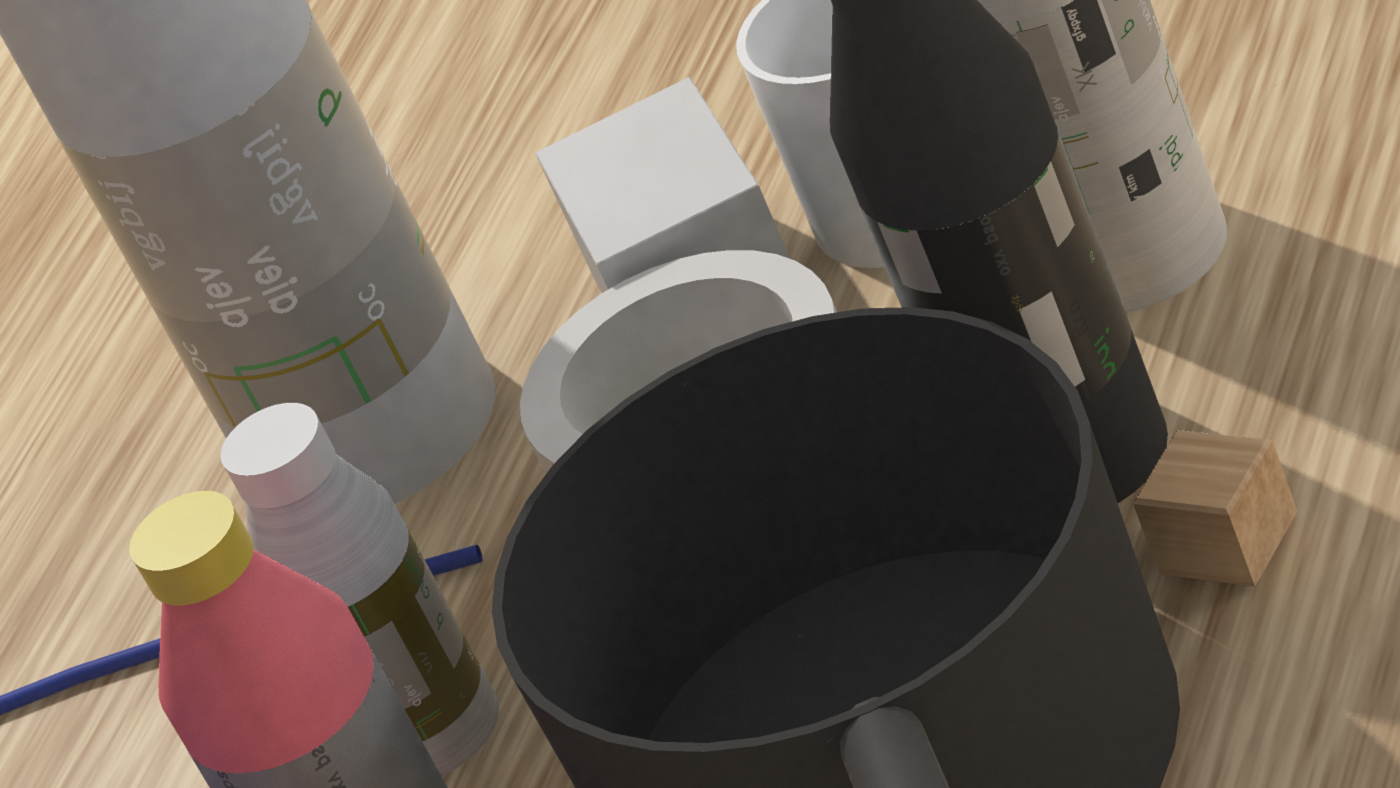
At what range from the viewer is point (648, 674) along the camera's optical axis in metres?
1.182

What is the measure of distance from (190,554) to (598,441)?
0.139 m

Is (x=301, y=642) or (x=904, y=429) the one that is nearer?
(x=301, y=642)

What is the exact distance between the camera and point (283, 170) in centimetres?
124.4

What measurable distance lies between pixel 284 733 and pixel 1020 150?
0.257m

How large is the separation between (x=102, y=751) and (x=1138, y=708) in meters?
0.358

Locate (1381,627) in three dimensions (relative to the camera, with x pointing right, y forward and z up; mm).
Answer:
(188, 1119, -64)

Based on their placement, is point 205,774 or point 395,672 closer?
point 205,774

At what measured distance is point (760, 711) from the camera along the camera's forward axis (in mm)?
1175

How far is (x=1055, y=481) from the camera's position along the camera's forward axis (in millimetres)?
1147

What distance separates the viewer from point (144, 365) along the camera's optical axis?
1.429 metres

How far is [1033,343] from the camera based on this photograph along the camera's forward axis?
115.5 cm

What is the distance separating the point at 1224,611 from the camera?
1145mm

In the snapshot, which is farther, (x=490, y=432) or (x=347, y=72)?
(x=347, y=72)

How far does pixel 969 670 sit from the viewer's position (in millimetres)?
1028

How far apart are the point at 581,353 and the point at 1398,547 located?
270 mm

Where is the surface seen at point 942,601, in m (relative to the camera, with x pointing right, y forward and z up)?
(0.071, 1.183, -0.060)
